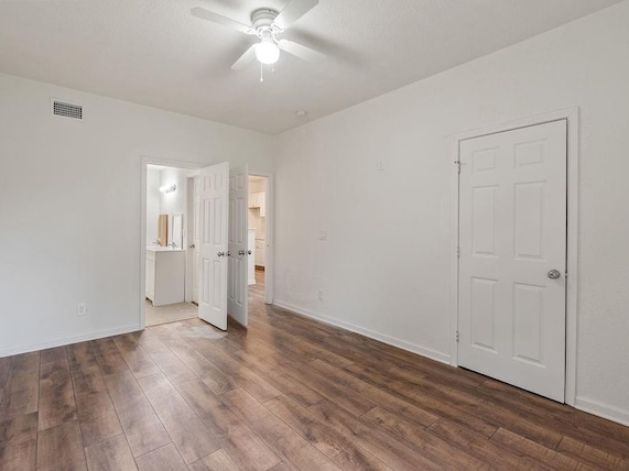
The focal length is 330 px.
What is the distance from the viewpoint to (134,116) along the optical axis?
3755 mm

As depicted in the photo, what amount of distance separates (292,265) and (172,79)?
283cm

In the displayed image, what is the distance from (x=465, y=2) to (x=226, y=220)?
2.98 meters

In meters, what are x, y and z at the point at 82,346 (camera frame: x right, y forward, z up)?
(-2.42, 3.30, -1.15)

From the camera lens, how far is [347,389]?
2.56m

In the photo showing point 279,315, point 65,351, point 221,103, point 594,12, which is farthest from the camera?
point 279,315

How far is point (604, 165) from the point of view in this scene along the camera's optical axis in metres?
2.27

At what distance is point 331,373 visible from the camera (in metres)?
2.82

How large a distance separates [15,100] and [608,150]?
498 centimetres

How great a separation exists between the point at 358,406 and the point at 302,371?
2.22 feet

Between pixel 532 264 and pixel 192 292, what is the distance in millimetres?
4659

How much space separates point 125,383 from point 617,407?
138 inches

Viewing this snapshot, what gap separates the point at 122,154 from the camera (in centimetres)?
367

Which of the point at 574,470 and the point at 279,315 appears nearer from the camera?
the point at 574,470

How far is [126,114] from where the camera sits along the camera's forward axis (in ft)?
12.1

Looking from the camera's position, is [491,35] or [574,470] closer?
[574,470]

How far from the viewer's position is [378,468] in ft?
5.66

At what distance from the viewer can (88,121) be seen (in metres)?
3.44

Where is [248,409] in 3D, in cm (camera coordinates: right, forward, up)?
(-46, 222, -120)

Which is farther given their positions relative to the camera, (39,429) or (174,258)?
(174,258)

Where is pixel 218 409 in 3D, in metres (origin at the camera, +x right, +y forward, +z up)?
(-0.66, 2.21, -1.20)

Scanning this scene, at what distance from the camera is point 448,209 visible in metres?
3.07

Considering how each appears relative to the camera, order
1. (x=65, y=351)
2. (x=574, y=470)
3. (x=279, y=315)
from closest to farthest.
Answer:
(x=574, y=470) → (x=65, y=351) → (x=279, y=315)
